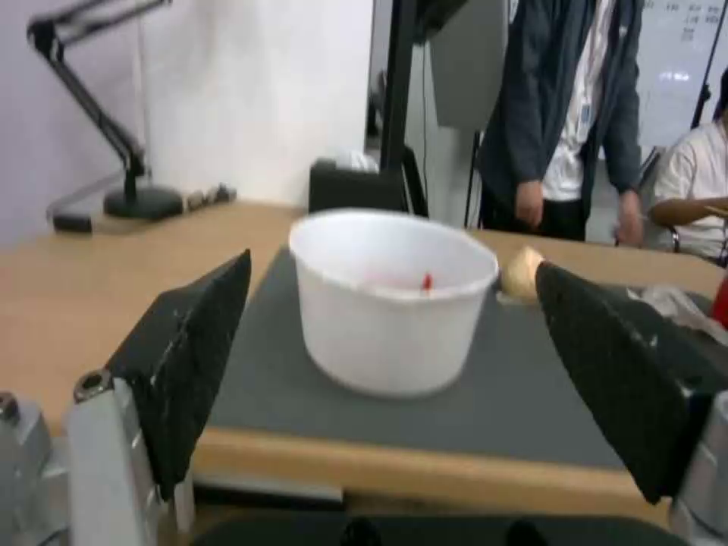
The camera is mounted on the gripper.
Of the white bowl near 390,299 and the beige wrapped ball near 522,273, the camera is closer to the white bowl.
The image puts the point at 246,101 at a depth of 864 millimetres.
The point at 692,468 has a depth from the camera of 70 millimetres.
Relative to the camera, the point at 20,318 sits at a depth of 405 millimetres.
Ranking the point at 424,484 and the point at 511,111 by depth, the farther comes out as the point at 511,111.
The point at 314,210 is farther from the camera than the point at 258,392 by 455 millimetres.
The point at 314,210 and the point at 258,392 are 492 millimetres apart.
